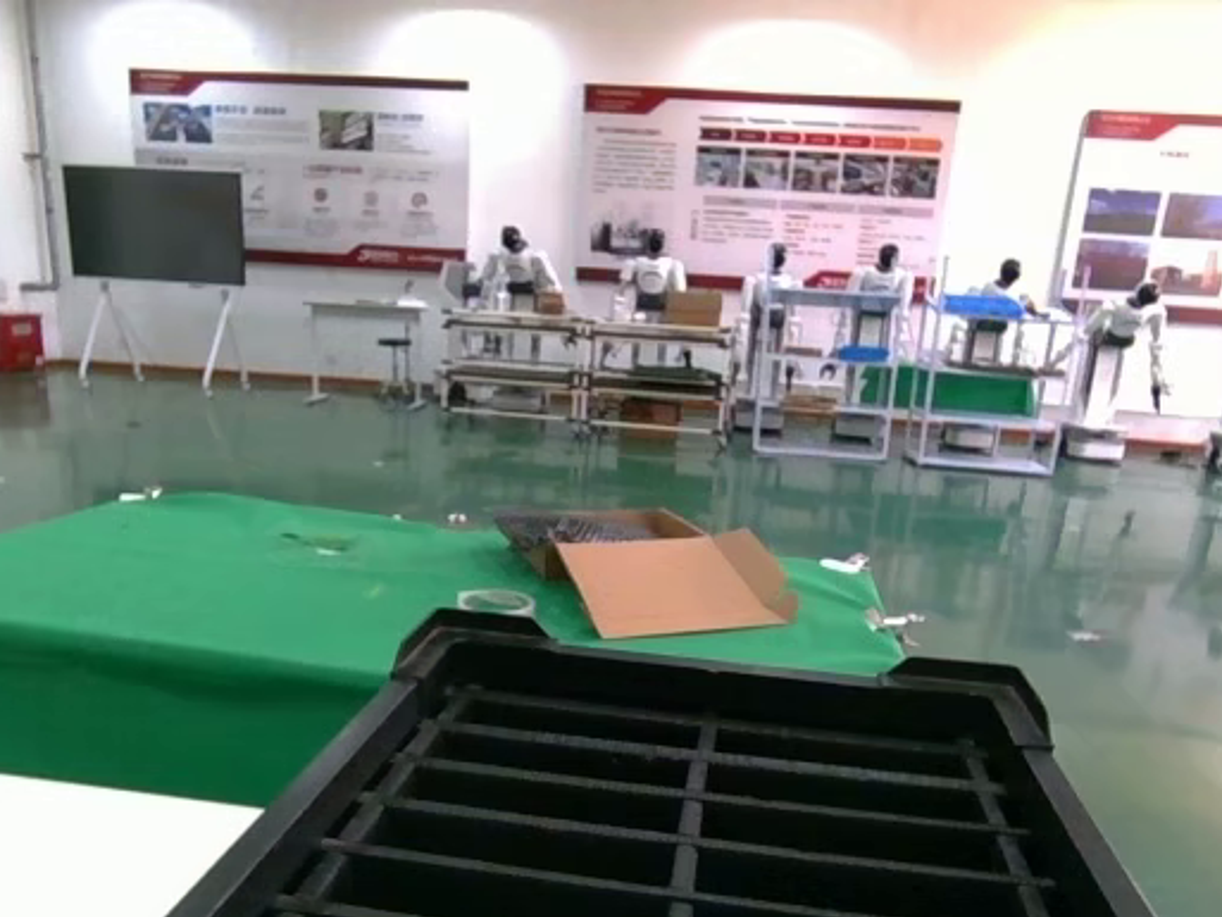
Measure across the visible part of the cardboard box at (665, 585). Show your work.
Actual size ~ 26.4 cm
Opposite edges: (581, 592), (785, 576)
Size in the image = sqrt((785 - 581)**2 + (592 - 576)**2) = 205 px
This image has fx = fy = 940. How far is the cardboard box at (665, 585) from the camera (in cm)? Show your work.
Depth = focal length * actual size / size in the image = 940 * 26.4 / 205 = 121.1 cm
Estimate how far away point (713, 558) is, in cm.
122.8
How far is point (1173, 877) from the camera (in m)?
2.266
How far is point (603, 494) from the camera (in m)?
4.935
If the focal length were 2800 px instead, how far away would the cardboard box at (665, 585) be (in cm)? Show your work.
Depth = focal length * actual size / size in the image = 2800 * 26.4 / 205 = 360.6 cm
